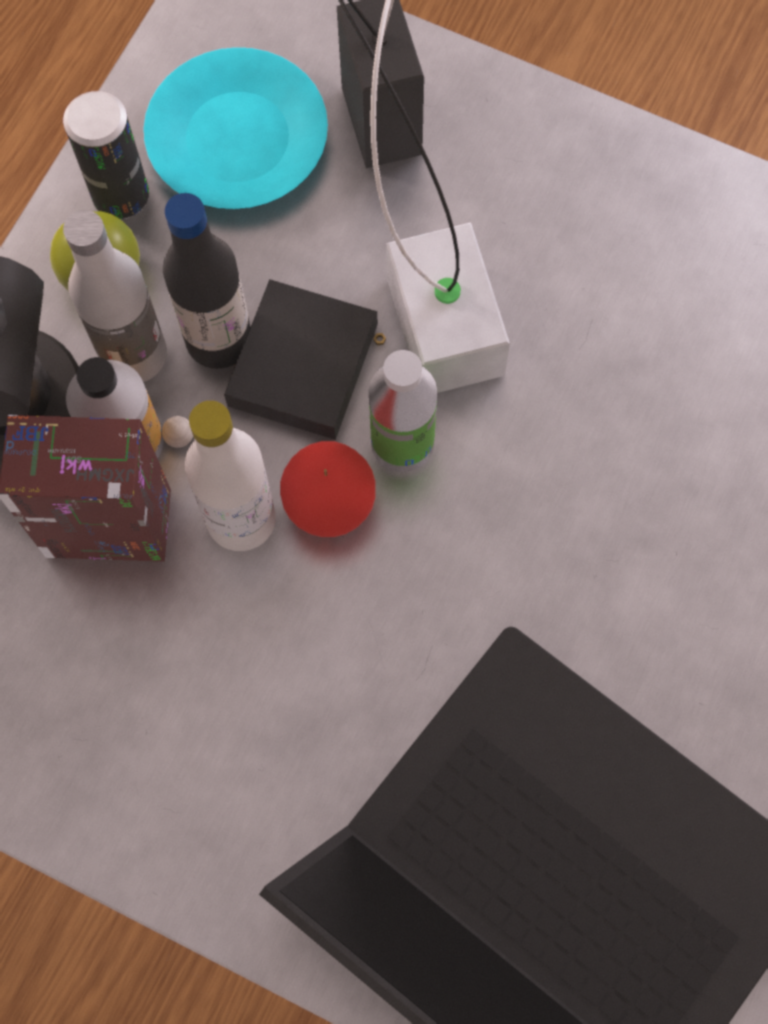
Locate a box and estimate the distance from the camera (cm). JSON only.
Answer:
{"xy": [301, 359], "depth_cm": 135.5}

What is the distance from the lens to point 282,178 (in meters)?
1.428

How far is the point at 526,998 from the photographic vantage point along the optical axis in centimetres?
116.6

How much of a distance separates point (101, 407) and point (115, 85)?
1.303ft

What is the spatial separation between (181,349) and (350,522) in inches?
9.42

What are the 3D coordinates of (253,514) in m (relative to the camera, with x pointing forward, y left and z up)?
(1.256, 0.105, -0.002)

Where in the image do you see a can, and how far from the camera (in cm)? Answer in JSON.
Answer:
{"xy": [107, 154], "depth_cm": 132.2}

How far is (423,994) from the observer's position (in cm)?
106.1

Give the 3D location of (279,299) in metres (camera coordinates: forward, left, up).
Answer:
(1.373, 0.092, 0.187)

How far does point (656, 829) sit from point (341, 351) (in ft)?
1.577

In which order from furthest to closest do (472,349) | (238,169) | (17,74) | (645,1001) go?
1. (17,74)
2. (238,169)
3. (472,349)
4. (645,1001)

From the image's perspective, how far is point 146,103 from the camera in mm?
1468

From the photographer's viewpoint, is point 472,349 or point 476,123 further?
point 476,123

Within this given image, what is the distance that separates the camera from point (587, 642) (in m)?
1.304

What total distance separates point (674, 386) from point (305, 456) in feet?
1.110

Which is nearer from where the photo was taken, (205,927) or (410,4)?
(205,927)

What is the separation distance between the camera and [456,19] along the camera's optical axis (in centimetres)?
226.9

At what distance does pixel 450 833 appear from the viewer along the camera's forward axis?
1.245 metres

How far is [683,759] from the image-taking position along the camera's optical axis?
126.2 centimetres
